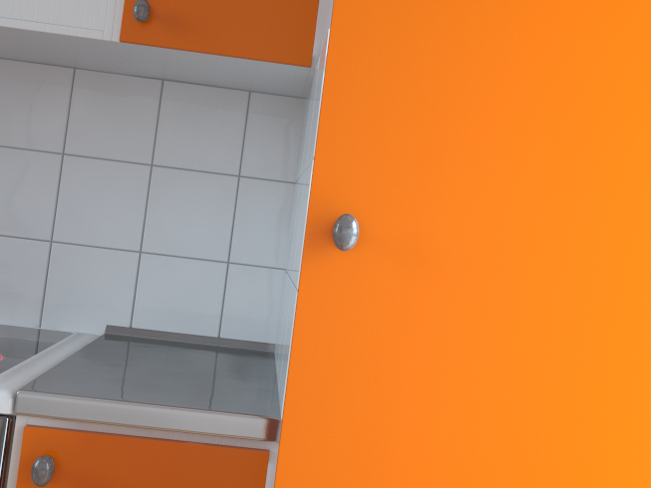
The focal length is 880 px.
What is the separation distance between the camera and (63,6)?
152 centimetres

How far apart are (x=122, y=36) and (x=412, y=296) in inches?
32.1

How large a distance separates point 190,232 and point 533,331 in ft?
3.45

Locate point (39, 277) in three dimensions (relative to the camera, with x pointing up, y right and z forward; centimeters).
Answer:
(-7, -60, 186)

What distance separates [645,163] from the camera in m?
0.97

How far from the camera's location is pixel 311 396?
98 cm

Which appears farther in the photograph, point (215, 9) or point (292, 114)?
point (292, 114)

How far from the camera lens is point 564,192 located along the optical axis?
0.97 m

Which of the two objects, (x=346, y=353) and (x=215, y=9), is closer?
(x=346, y=353)

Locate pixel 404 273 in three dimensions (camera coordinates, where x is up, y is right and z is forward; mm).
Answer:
(-32, 87, 974)

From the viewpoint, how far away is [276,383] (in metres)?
1.50

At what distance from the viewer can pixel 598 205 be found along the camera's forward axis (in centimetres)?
97

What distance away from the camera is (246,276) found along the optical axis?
6.21ft

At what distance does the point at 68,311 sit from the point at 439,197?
1.13 m

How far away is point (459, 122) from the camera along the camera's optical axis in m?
0.97

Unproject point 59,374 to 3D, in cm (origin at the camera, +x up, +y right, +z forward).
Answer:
(-20, -40, 134)

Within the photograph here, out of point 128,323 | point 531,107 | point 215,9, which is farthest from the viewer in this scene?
point 128,323

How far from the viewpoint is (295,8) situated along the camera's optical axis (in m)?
1.53

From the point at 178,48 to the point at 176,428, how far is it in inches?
26.2

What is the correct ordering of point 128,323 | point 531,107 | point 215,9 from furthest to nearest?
point 128,323 → point 215,9 → point 531,107

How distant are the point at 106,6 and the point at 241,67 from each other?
0.26 metres

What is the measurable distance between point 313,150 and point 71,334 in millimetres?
811
